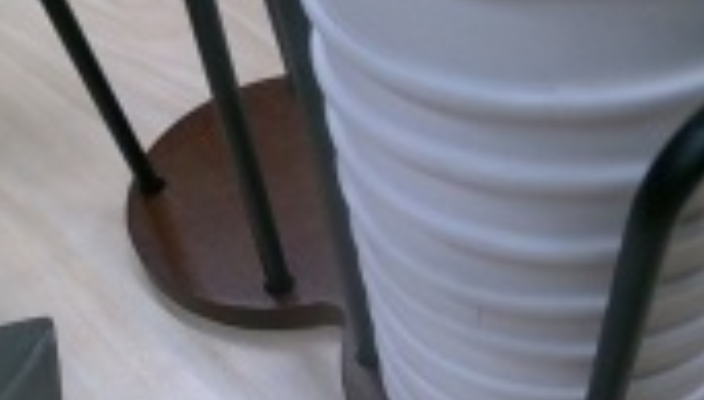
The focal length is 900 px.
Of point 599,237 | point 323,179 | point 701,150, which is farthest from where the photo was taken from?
point 323,179

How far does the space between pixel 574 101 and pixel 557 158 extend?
11 mm

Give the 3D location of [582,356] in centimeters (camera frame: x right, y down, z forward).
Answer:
(4.0, 2.7, 15.3)

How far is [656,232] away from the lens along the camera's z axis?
11.9 cm

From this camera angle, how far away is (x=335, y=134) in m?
0.157

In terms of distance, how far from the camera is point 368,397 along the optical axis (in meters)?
0.220

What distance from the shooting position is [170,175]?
29.1cm

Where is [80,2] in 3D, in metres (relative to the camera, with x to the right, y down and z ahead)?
(-0.121, -0.087, 0.406)

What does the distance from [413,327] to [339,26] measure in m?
0.064

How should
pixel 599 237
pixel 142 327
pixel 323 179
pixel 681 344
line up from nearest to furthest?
pixel 599 237
pixel 681 344
pixel 323 179
pixel 142 327

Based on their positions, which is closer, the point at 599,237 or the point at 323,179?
the point at 599,237

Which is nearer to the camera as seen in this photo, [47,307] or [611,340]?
[611,340]

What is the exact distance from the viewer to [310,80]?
170 mm

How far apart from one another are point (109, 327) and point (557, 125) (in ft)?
0.594

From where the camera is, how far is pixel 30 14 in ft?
1.323

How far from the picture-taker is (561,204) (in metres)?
0.129

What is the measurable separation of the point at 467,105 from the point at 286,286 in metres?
0.136

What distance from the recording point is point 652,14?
11.1 centimetres

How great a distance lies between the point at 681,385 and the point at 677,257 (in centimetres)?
4.1

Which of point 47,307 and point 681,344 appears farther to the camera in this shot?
point 47,307

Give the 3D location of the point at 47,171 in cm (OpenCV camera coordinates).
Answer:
(-11.0, -1.0, 32.1)

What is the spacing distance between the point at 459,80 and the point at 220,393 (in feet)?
0.480

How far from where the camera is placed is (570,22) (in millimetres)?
112
